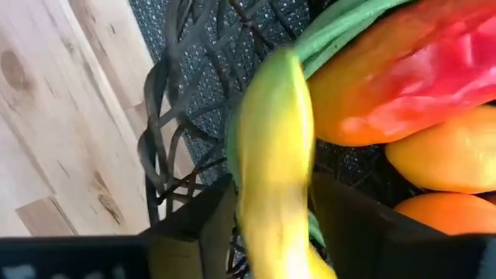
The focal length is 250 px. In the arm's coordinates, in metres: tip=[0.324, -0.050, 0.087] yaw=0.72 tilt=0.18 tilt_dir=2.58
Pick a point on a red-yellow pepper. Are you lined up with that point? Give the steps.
Red-yellow pepper: at (418, 70)
Where the gripper would land: (277, 181)
Error right in the picture ≈ 0.066 m
Error up in the picture ≈ 0.049 m
Picture right, in the arm's axes = (cos(yaw), sin(yaw)) = (cos(0.72), sin(0.72)) = (0.752, 0.659)
Picture up, in the arm's axes = (-sin(yaw), cos(yaw)) = (-0.659, 0.752)
Move = error right · picture right + error up · picture up = 0.066 · (0.752, 0.659) + 0.049 · (-0.659, 0.752) = (0.017, 0.080) m
Target = tip + move = (0.324, -0.050) + (0.017, 0.080) = (0.341, 0.030) m
Distance to move = √(0.017² + 0.080²) = 0.082 m
Lined up (within 0.02 m)? 0.082 ≥ 0.02, so no
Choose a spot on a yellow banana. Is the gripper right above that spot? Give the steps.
Yellow banana: at (272, 139)
Where the gripper would land: (277, 181)
Error right in the picture ≈ -0.003 m
Error up in the picture ≈ 0.021 m
Picture right, in the arm's axes = (cos(yaw), sin(yaw)) = (cos(0.72), sin(0.72)) = (0.752, 0.659)
Picture up, in the arm's axes = (-sin(yaw), cos(yaw)) = (-0.659, 0.752)
Move = error right · picture right + error up · picture up = -0.003 · (0.752, 0.659) + 0.021 · (-0.659, 0.752) = (-0.016, 0.014) m
Target = tip + move = (0.324, -0.050) + (-0.016, 0.014) = (0.308, -0.036) m
Distance to move = √((-0.016)² + 0.014²) = 0.021 m
Lined up (within 0.02 m)? 0.021 ≥ 0.02, so no
